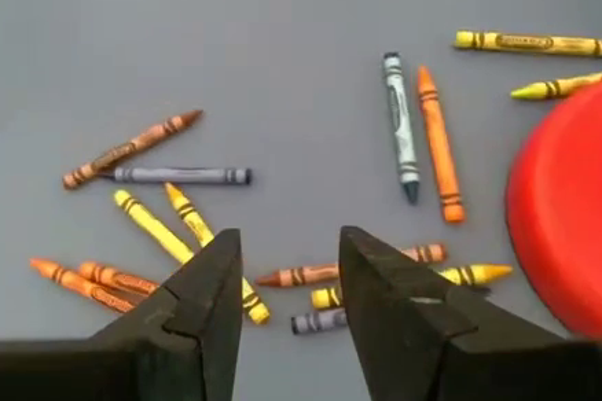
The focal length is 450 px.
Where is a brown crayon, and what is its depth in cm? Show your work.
Location: (162, 131)
Edges: (63, 184), (201, 110)
Size in pixels = √((201 - 63)² + (184 - 110)²) = 157 px
Real size ≈ 9.1 cm
Depth = focal length · real size / size in pixels = 450 · 9.1 / 157 = 26.1 cm
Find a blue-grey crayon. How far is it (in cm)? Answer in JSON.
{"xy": [404, 144], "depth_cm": 23.3}
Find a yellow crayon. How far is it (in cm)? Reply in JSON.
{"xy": [489, 41], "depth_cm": 24.9}
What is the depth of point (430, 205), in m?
0.224
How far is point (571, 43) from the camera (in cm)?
23.8
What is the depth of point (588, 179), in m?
0.192
